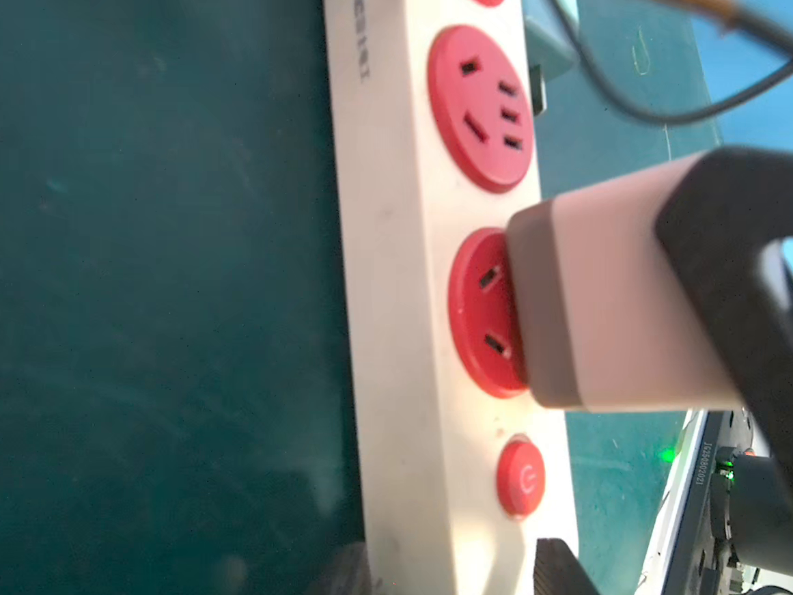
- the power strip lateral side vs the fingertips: left
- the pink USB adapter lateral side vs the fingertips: right
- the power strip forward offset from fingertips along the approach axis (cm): 4
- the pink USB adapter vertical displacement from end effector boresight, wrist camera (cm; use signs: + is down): -4
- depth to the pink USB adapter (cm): 9
